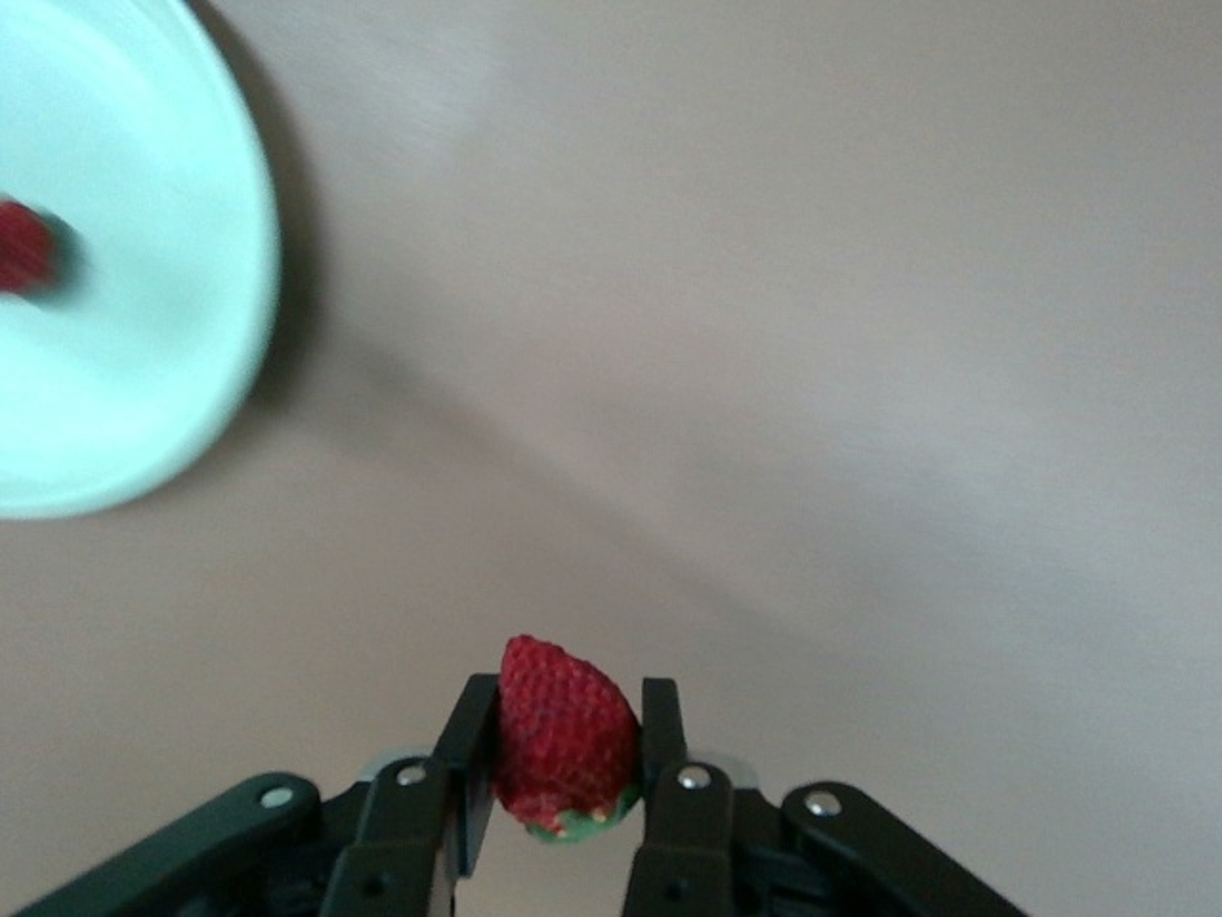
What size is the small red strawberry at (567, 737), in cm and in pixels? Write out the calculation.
Actual size ~ 3.3 cm
Edge pixels: (567, 652), (567, 839)
Size in the image = 839 - 652 = 187 px
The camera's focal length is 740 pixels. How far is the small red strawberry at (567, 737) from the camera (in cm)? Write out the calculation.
Depth = focal length * actual size / size in the image = 740 * 3.3 / 187 = 13.1 cm
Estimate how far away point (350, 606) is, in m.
0.291
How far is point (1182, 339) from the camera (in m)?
0.269
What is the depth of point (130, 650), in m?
0.294
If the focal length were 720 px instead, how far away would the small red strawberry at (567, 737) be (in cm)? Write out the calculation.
Depth = focal length * actual size / size in the image = 720 * 3.3 / 187 = 12.7 cm
